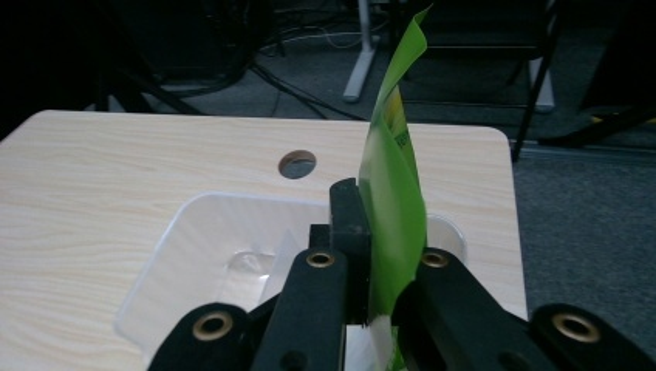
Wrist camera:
(1) How much farther from the camera is the spot at (223, 107) than the pouch at (395, 209) (inches)? Return JSON.
Solution: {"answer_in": 61.2}
(2) What's the straight distance from the pouch at (395, 209) over to the tub at (201, 249) (inches)? Return JSON.
Solution: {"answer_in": 11.2}
(3) How far does the camera sit from the tub at (201, 249) (inches)? Return JSON.
Solution: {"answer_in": 12.5}
(4) The spot at (557, 67) closer than 20 inches to the lens? Return JSON.
Solution: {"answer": false}
(5) Report the point-to-point distance between the spot at (379, 266) and the spot at (381, 40). Answer in inches. Return JSON.
Solution: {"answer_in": 73.0}
(6) I'm wondering how far the spot at (223, 107) is from the spot at (557, 67). Answer in inches. Return JSON.
Solution: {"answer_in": 58.8}
(7) Camera distance of the spot at (107, 84) (inches)? Return JSON.
Solution: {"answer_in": 56.4}
(8) The spot at (314, 187) is how far from the camera (inches)? Return JSON.
Solution: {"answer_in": 15.9}
